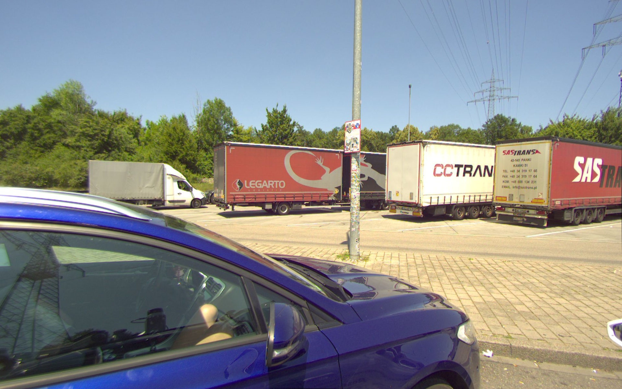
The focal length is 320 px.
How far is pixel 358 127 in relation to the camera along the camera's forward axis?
20.7ft

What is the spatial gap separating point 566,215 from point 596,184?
3.35m

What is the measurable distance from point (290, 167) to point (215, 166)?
4397 millimetres

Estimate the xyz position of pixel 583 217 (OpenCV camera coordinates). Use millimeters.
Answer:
(13891, 1027, 16412)

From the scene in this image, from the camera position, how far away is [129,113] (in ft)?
165

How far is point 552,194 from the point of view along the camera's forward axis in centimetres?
1464

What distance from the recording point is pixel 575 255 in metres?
7.72

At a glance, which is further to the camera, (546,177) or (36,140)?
(36,140)

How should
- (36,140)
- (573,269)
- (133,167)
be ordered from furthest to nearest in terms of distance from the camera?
(36,140) → (133,167) → (573,269)

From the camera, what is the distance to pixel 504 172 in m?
15.8

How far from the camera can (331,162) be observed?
20728mm

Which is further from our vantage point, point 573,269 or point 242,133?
point 242,133

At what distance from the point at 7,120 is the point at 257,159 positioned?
3850 centimetres

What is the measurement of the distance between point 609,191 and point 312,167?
55.1ft

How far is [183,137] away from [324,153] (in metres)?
24.4

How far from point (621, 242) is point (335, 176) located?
1382cm

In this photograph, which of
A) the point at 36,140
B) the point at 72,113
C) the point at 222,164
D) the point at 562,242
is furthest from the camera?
the point at 72,113

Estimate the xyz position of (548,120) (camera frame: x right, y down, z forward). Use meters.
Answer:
(29.72, -9.26, 40.33)

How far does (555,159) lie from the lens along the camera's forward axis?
14.5 meters

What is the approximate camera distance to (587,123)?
3672 centimetres

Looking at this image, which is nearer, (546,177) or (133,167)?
(546,177)

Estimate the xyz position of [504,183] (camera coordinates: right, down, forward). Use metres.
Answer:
(9.49, -0.64, 15.83)

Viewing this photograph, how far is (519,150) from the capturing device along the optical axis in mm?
15228
